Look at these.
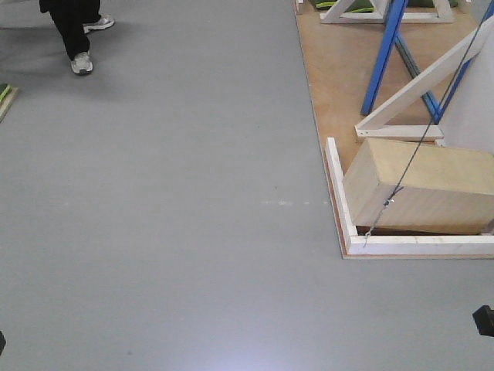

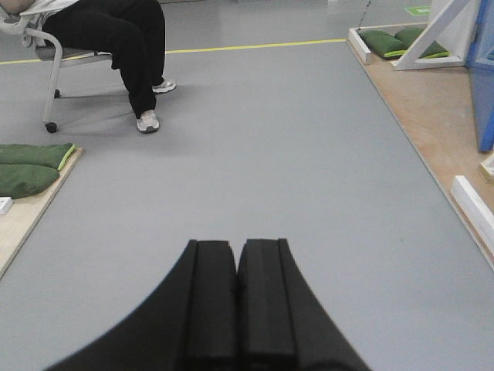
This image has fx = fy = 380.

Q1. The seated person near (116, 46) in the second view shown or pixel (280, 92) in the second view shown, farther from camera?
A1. pixel (280, 92) in the second view shown

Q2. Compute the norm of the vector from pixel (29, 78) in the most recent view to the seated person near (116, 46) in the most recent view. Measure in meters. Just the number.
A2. 1.36

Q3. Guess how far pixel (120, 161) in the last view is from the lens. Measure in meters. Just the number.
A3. 1.81

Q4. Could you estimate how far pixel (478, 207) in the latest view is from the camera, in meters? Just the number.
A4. 1.23

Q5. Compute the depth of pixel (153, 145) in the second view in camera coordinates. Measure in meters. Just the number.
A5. 1.91

